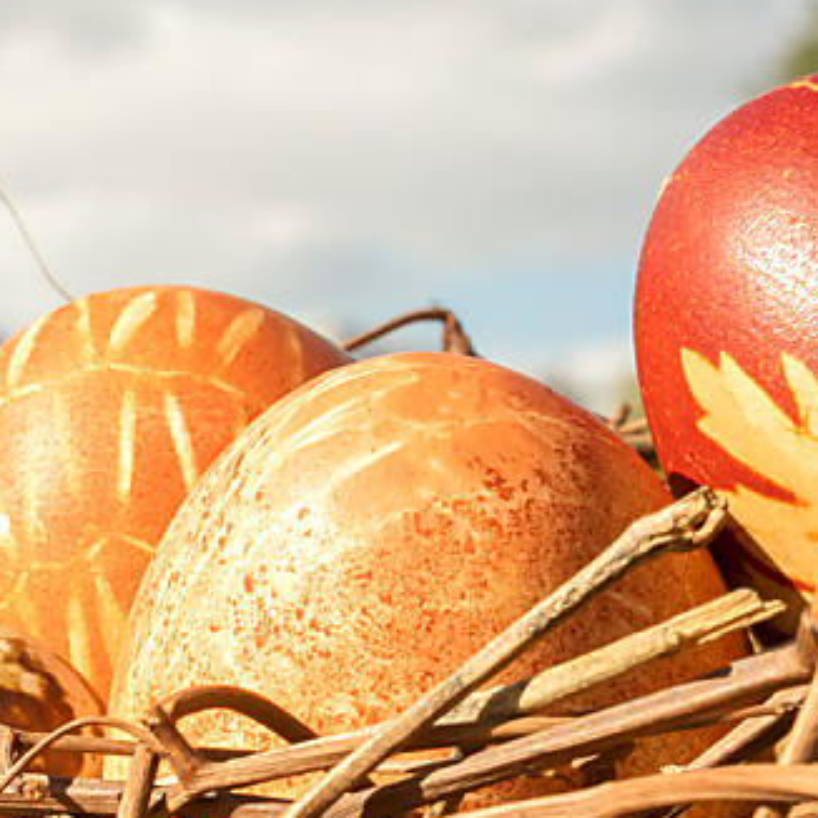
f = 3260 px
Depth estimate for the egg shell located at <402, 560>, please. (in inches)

I'd say 9.0 in.

